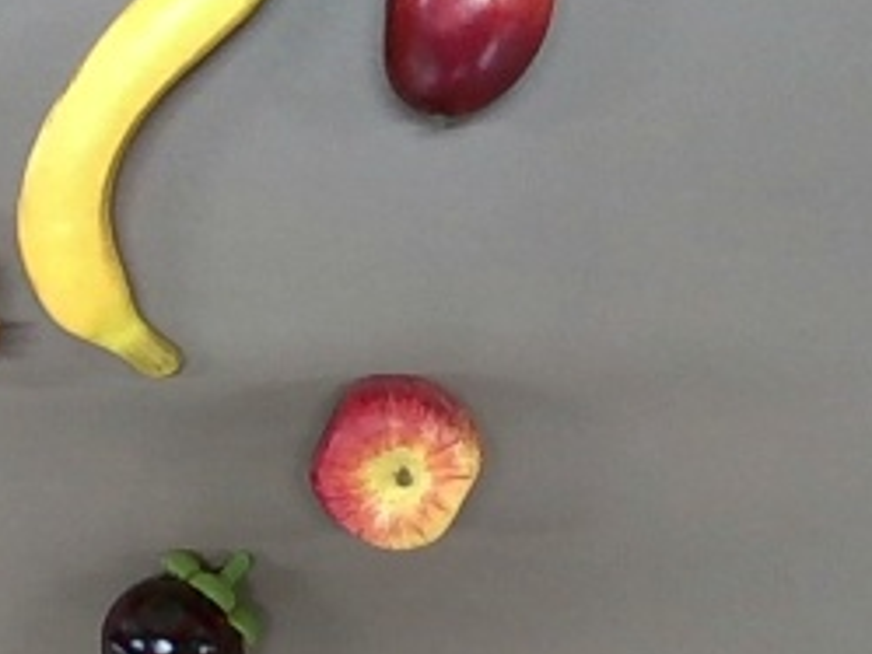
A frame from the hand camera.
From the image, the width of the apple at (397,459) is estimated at 2.5 inches.
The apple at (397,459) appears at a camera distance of 21.1 inches.
